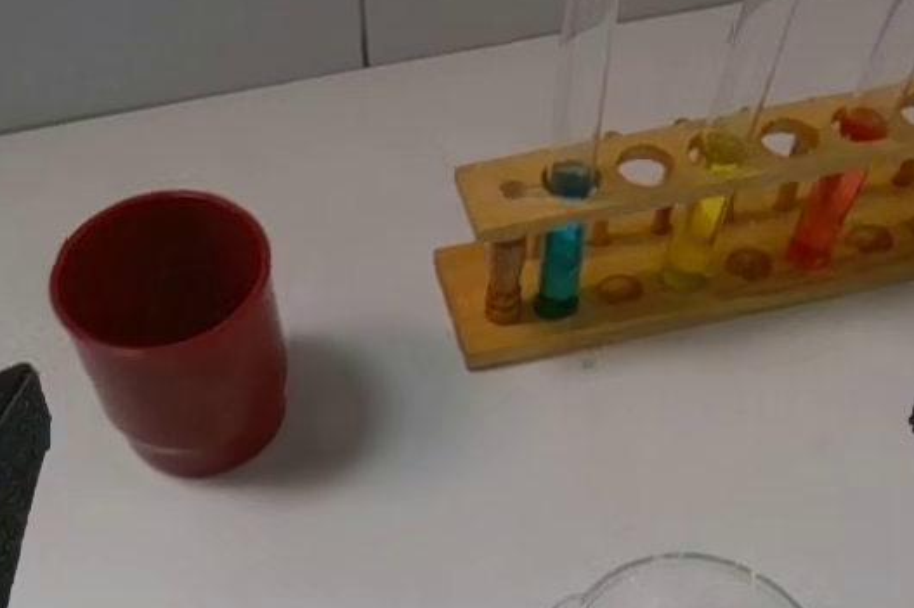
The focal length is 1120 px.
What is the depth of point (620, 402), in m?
0.471
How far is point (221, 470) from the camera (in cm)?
46.1
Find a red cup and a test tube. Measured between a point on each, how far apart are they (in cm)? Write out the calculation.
Red cup: pixel (158, 286), depth ≈ 46.3 cm
Test tube: pixel (727, 144), depth ≈ 42.1 cm
Difference across the image ≈ 22.8 cm
Depth difference = 46.3 - 42.1 = 4.2 cm
Distance = √(difference across the image² + depth difference²) = √(22.8² + 4.2²) = 23.2 cm
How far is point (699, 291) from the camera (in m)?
0.486
